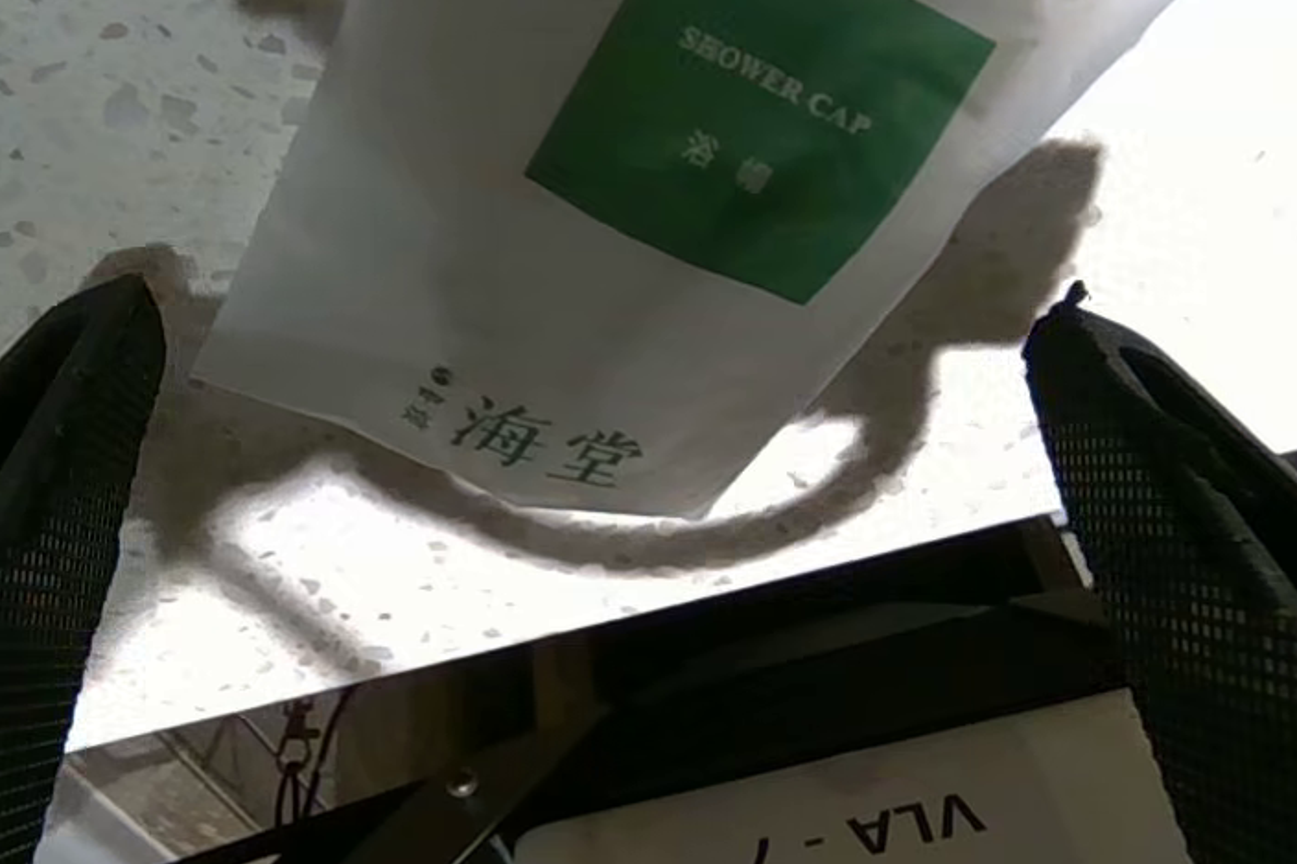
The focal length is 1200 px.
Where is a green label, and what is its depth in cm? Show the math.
Location: (772, 81)
Edges: (611, 24), (903, 192)
Size in the image = sqrt((903 - 611)^2 + (192 - 24)^2) = 337 px
Physical size ≈ 2.8 cm
Depth = focal length * physical size / size in the image = 1200 * 2.8 / 337 = 10.0 cm
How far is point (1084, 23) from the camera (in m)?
0.10
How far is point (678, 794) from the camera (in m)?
0.35
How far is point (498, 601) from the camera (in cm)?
17.9
